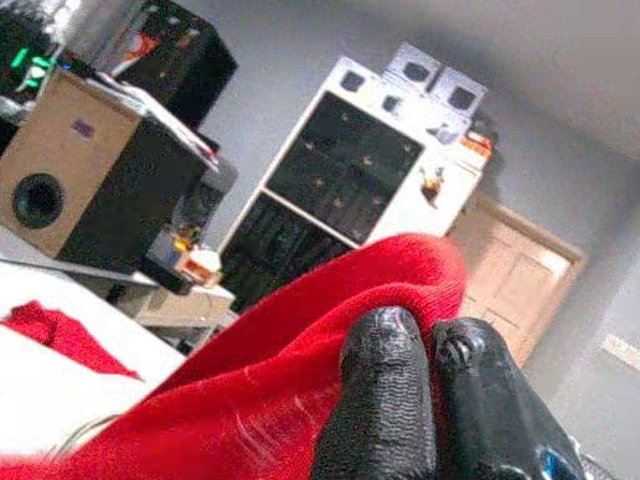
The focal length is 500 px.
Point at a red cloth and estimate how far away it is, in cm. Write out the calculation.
Location: (48, 326)
Opposite edges: (13, 309), (120, 363)
Size in the image = √((120 - 13)² + (363 - 309)²) = 120 px
Physical size ≈ 15.2 cm
Depth = focal length × physical size / size in the image = 500 × 15.2 / 120 = 63.3 cm
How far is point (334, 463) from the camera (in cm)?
6.2
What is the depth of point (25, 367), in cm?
50.4
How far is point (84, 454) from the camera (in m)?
0.146
